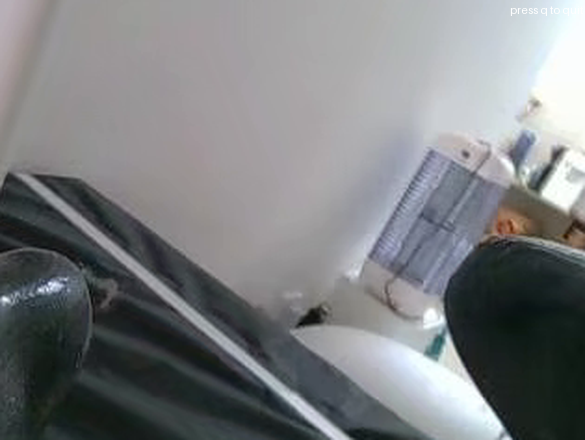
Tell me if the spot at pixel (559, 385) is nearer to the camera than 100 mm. yep
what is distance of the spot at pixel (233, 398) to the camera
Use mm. 666 mm
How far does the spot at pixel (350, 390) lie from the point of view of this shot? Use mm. 822 mm
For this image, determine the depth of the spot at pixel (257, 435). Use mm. 622 mm
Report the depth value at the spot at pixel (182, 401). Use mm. 608 mm
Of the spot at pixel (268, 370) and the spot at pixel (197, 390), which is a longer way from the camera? the spot at pixel (268, 370)
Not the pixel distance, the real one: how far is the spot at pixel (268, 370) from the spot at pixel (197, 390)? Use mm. 137 mm
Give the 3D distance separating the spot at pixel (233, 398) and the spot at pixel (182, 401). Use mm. 69 mm
